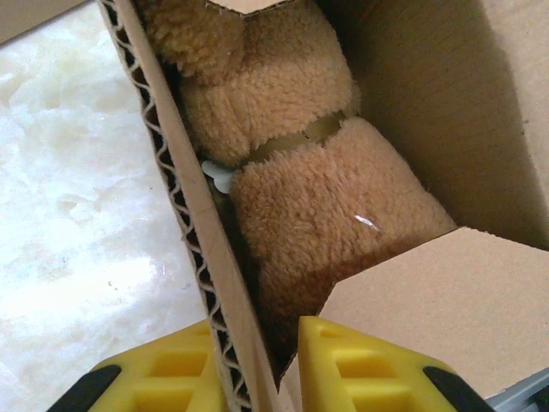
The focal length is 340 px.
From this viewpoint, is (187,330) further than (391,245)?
No

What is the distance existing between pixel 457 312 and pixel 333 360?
0.09 m

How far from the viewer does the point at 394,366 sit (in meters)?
0.07

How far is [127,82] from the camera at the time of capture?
27.9 centimetres

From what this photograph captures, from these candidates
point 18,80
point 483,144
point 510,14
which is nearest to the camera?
point 510,14

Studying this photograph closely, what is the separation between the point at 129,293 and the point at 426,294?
0.702 ft

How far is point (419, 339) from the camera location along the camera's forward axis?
0.13 metres

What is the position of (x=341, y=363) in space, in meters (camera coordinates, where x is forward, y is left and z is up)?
(0.071, -0.015, -0.032)

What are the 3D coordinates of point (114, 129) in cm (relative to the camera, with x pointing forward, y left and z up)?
(27.2, 12.5, 6.5)

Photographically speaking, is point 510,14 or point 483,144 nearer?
point 510,14

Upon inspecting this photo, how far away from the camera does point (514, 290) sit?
137mm

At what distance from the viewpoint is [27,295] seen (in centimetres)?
24.0

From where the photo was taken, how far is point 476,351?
134mm

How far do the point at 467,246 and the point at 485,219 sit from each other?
4.0cm

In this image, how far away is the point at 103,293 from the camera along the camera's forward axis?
0.25 meters

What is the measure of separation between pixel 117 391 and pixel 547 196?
0.547 ft

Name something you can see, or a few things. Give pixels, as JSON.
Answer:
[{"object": "tan plush toy", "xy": [292, 197]}]

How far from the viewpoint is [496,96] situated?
0.14m
